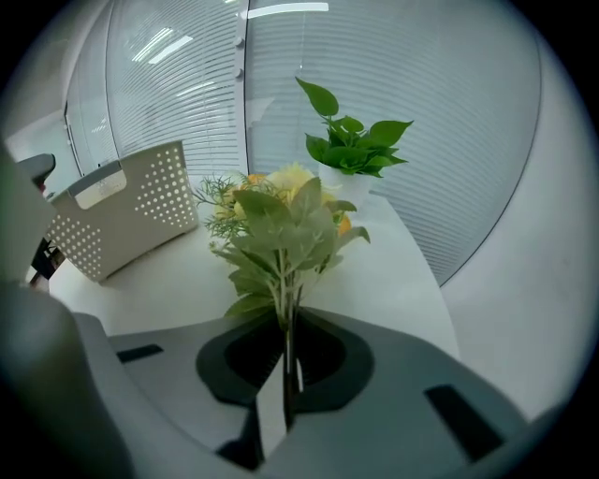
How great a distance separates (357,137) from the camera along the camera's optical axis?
0.191 meters

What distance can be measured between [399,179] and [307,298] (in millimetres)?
450

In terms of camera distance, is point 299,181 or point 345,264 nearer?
point 299,181

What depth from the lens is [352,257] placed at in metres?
0.204

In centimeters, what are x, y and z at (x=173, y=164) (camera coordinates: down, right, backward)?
(-9.9, -15.9, -14.1)

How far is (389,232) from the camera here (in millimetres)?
260

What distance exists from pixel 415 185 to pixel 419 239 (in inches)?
9.71

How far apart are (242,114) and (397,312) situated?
57.2cm

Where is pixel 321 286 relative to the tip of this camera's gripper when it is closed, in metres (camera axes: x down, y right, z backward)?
(0.006, 0.042, -0.060)

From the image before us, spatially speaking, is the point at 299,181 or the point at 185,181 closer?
the point at 299,181

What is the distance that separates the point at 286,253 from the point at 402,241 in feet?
0.873

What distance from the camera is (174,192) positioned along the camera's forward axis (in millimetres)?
160

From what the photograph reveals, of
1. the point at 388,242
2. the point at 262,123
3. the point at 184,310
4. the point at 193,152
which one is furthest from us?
the point at 193,152

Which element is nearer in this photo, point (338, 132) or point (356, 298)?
point (356, 298)

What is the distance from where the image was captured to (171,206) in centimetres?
16.5

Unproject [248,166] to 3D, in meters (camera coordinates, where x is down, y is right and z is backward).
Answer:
(-0.250, -0.156, -0.450)

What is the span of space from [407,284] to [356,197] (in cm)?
15.7

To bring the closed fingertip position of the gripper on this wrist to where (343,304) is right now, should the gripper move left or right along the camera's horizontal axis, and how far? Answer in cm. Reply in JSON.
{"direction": "right", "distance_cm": 6.5}

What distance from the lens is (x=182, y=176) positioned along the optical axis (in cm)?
16.0

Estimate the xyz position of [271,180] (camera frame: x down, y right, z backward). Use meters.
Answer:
(-0.048, -0.018, -0.110)

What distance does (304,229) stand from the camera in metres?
0.096

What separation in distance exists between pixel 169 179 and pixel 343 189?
0.830ft

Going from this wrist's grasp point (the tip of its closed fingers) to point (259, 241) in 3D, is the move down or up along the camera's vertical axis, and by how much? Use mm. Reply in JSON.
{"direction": "up", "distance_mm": 51}

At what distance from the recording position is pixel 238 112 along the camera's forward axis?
32.6cm

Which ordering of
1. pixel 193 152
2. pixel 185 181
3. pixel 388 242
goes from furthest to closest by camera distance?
pixel 193 152 > pixel 388 242 > pixel 185 181

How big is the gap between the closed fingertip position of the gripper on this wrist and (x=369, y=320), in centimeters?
10.4

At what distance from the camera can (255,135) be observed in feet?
1.242
